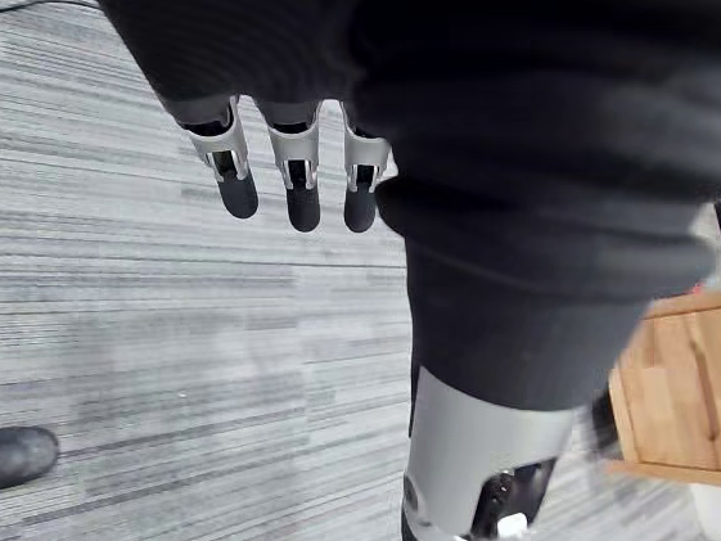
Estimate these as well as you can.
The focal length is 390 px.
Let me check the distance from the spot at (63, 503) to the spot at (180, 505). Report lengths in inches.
5.2 inches.
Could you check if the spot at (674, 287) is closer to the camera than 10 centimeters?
Yes.
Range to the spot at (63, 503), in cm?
47.7 centimeters.
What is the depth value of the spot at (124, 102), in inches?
24.7 inches.
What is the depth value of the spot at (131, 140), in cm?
61.8 centimeters.
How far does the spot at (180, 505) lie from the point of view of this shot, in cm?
53.2 centimeters.
